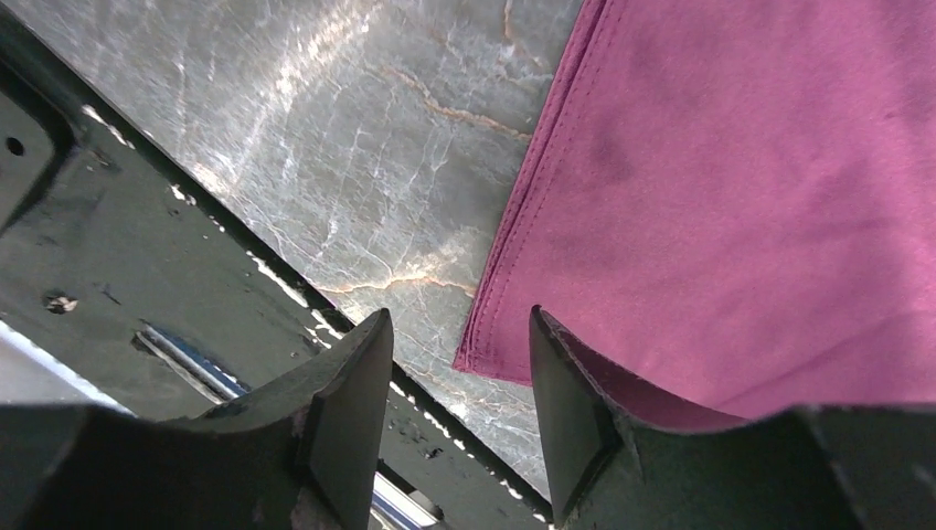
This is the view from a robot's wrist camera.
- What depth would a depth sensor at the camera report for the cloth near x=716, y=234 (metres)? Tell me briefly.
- Close to 0.157 meters.
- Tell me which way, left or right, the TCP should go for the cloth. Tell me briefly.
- Easy: right.
